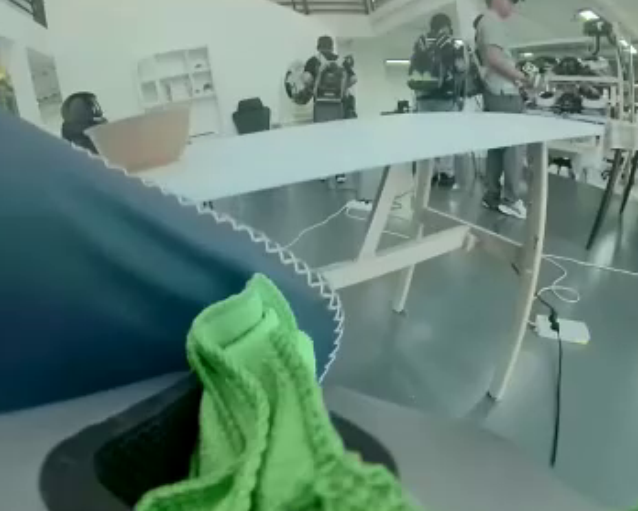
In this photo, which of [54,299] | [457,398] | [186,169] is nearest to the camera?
[54,299]

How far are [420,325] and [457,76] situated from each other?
7.543 feet

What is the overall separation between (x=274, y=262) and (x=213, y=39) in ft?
12.612

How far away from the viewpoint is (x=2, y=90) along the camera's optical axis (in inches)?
4.46

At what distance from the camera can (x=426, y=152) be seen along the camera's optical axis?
23.2 centimetres

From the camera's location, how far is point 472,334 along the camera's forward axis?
1034mm

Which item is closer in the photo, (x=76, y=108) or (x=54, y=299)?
(x=54, y=299)

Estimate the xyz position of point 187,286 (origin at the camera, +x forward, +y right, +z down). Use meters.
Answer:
(0.120, -0.061, 0.016)

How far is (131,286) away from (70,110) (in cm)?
154.9

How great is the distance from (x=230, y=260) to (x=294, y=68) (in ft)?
13.432

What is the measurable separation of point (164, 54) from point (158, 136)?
11.649ft

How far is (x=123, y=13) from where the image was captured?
80.52 inches

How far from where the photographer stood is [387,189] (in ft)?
1.977

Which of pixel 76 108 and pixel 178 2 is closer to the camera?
pixel 76 108

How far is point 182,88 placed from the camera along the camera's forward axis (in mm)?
2691

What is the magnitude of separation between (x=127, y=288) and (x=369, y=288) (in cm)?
123.2

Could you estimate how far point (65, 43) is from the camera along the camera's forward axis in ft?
6.102

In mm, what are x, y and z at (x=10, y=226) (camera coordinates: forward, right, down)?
(68, -127, -11)

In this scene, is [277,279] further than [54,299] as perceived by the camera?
Yes

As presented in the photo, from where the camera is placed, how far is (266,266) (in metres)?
0.149

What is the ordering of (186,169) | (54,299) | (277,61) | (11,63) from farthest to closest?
(277,61)
(11,63)
(186,169)
(54,299)

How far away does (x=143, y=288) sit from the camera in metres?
0.107

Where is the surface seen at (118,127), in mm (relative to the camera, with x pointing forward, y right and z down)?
(194, -179, -122)
